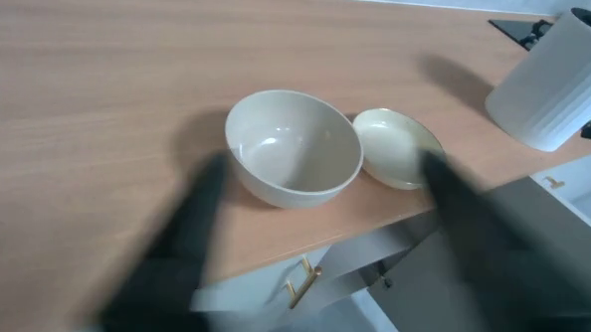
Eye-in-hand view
Prompt: How do the surface at (106, 183) and the surface at (73, 284) compare, which is closer to the camera?
A) the surface at (106, 183) B) the surface at (73, 284)
Response: B

Prompt: the depth at the surface at (375, 155)?
A) 89.4 cm B) 43.8 cm C) 372.9 cm D) 182.6 cm
Response: B

Prompt: What's the front-to-back distance from the surface at (242, 231) to the surface at (429, 251), relative to the camera?
A) 28.2 cm B) 47.4 cm
Response: B

Prompt: Estimate how far from the lens the surface at (95, 91) is.
A) 9.8 cm B) 38.4 cm C) 19.4 cm
Response: B

Prompt: How far back from the lens is the surface at (210, 76)?
A) 47.1 cm B) 103.5 cm
Response: A

Prompt: Based on this photo, what's the distance between the surface at (242, 231) and the surface at (106, 183)?
A) 8.9 cm B) 29.5 cm C) 19.8 cm D) 13.2 cm
Response: D

